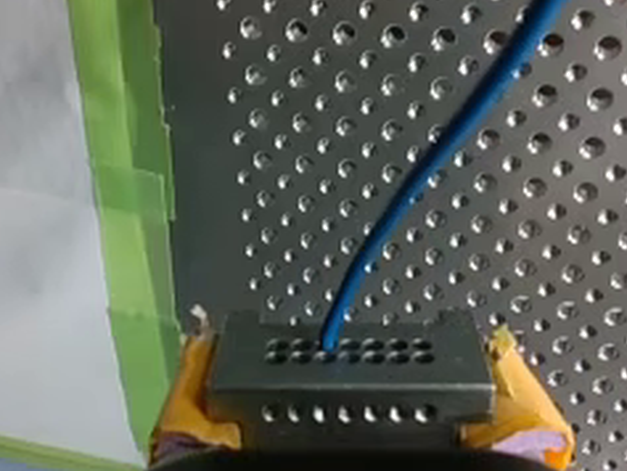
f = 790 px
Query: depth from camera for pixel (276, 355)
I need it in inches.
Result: It's roughly 4.7 in from the lens.
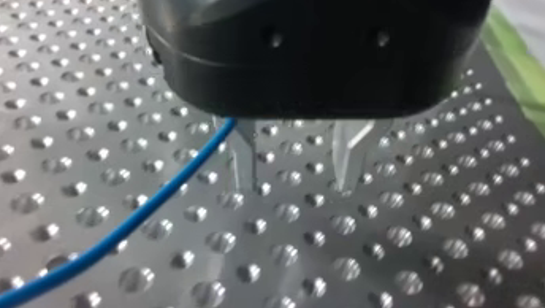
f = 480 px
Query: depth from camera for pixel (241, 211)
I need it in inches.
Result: It's roughly 6.4 in from the lens.
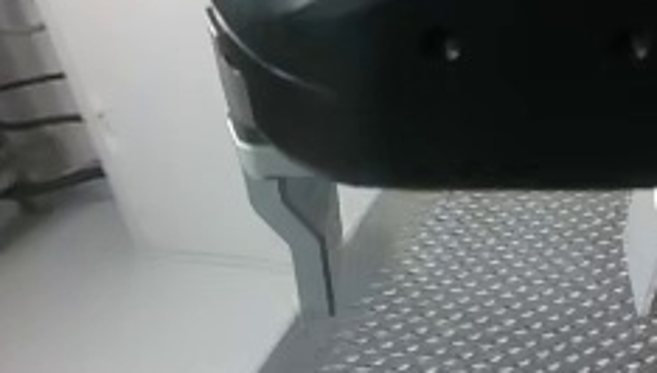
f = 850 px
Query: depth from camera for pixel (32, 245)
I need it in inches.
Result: It's roughly 88.8 in from the lens.
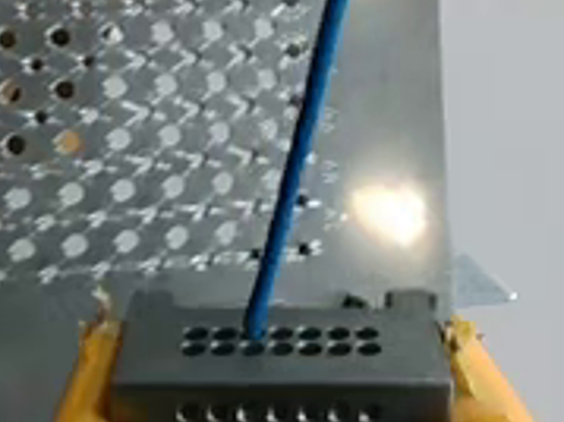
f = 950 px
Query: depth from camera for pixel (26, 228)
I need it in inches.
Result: It's roughly 14.2 in from the lens.
